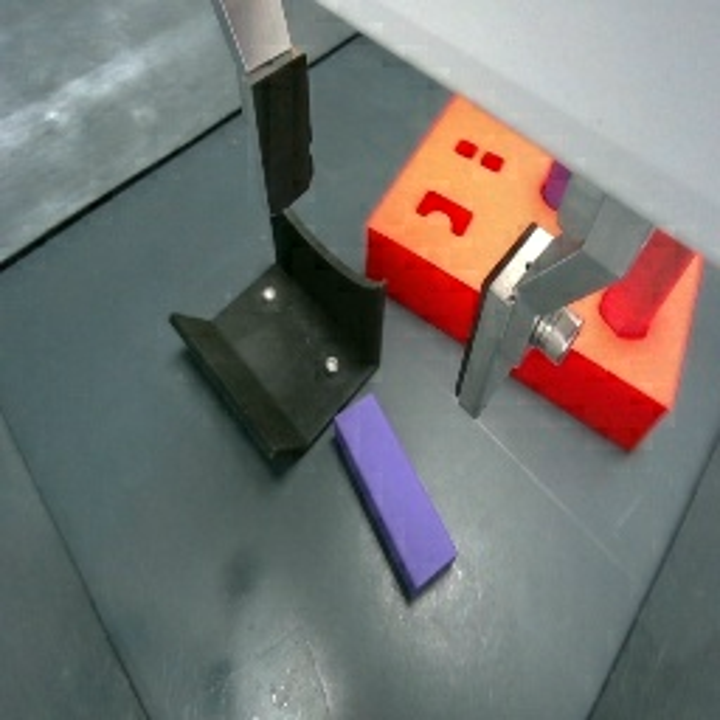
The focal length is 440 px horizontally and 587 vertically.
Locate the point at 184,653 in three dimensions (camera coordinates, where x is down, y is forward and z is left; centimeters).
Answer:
(13.2, 26.0, 10.0)

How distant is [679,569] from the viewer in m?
0.268

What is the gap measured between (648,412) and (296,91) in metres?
0.269

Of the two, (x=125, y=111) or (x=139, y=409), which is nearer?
(x=139, y=409)

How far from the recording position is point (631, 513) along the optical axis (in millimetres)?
298

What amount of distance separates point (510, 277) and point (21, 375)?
383mm

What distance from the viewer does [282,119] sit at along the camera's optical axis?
16.9 cm

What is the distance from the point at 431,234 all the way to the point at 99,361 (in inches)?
10.83

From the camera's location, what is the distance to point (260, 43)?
156 millimetres

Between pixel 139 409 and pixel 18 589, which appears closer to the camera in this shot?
pixel 18 589

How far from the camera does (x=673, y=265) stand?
25.9cm

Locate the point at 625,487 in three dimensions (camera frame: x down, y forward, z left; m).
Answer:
(0.067, 0.305, -0.192)

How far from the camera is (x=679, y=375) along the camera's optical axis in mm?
346

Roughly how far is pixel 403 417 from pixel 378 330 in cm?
5.4

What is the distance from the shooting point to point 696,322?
0.368 m

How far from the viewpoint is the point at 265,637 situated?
0.264 m

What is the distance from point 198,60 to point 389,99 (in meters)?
0.212

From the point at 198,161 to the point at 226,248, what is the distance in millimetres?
106

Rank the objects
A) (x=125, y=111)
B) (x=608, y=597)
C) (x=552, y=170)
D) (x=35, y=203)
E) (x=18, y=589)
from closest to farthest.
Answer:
(x=18, y=589)
(x=608, y=597)
(x=552, y=170)
(x=35, y=203)
(x=125, y=111)

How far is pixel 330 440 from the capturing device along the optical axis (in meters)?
0.321

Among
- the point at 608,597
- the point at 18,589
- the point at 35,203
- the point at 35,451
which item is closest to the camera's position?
the point at 18,589

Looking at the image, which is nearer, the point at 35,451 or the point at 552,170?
the point at 35,451

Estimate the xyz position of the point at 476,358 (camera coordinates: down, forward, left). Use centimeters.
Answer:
(0.0, 12.7, -3.6)
